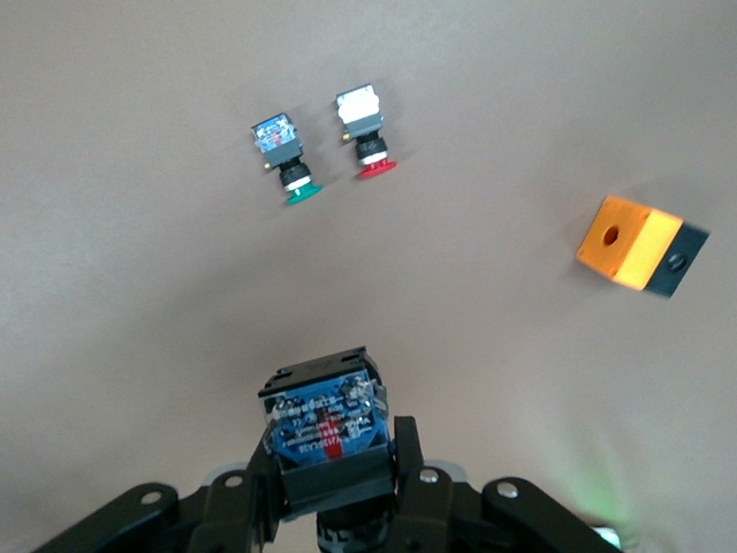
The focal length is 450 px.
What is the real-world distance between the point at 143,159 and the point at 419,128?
0.877 feet

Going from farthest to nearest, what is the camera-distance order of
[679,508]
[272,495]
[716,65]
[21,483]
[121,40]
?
[679,508] > [21,483] > [716,65] > [121,40] > [272,495]

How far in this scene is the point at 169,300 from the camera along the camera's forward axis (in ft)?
1.565

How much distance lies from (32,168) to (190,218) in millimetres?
151

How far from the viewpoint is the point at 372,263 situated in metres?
0.476

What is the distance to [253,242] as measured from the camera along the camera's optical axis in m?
0.460

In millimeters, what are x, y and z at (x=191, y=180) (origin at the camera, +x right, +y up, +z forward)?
(-176, 96, 435)

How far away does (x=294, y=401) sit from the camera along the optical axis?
0.140m

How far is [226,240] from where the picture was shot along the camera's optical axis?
0.458 m

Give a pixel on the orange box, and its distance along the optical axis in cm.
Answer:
(639, 244), 40.5 cm

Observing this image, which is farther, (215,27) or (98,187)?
(98,187)

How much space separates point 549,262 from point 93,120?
0.477 meters

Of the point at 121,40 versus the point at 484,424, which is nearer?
the point at 121,40

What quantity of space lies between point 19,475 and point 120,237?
348 millimetres

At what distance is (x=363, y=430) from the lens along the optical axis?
5.34 inches

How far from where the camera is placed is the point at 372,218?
45.9 centimetres

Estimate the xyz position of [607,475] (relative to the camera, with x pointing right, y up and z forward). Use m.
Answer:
(0.322, -0.268, 0.601)

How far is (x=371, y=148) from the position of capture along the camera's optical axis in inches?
16.20
